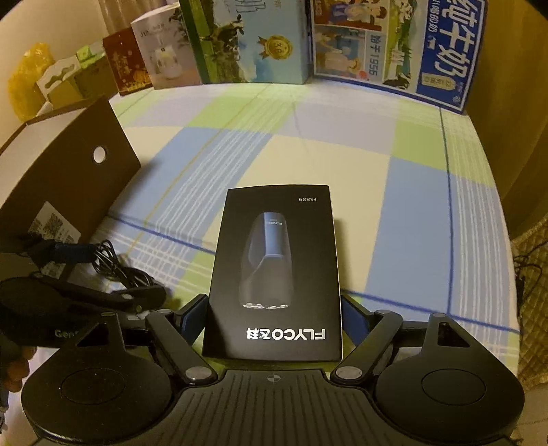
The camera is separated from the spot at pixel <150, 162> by 309 mm.
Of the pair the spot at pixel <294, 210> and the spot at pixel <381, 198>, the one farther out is the spot at pixel <381, 198>.
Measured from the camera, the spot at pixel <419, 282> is 183 mm away.
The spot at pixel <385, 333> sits 77 mm from the camera.
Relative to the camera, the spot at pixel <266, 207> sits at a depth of 157 mm.
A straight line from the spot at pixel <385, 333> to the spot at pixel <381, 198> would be 183 mm long.
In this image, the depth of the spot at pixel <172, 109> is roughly 388 mm.
